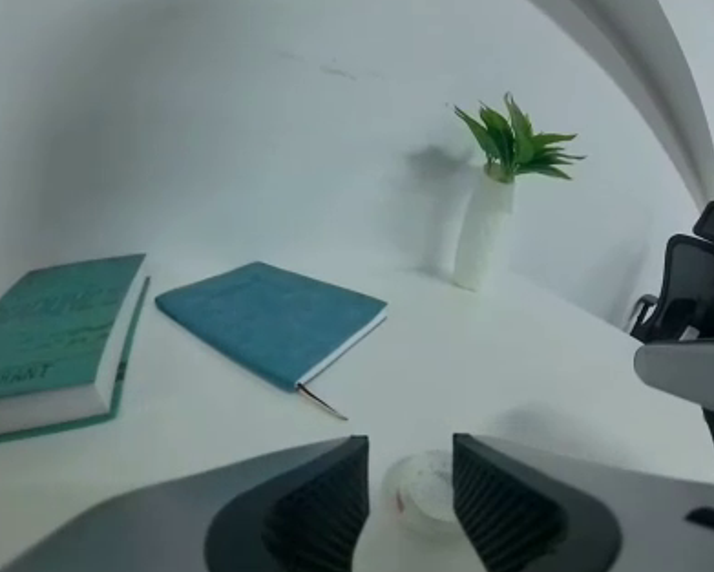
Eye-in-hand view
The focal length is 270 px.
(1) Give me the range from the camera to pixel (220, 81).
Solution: Pixel (220, 81) is at a depth of 28.4 cm.
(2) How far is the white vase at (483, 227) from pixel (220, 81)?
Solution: The direct distance between the white vase at (483, 227) and pixel (220, 81) works out to 39.0 cm.
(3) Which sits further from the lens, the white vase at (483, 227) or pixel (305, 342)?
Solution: Between pixel (305, 342) and the white vase at (483, 227), the object deeper in the scene is the white vase at (483, 227).
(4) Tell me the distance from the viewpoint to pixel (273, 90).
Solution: The estimated depth of pixel (273, 90) from the camera is 30.8 cm.
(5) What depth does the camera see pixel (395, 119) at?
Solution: In this image, the depth of pixel (395, 119) is roughly 36.7 cm.
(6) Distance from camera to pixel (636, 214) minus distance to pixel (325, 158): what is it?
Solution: Measured from the camera, pixel (636, 214) sits behind pixel (325, 158) by 34.5 cm.
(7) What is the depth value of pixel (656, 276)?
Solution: From the lens, pixel (656, 276) is about 107.4 cm away.
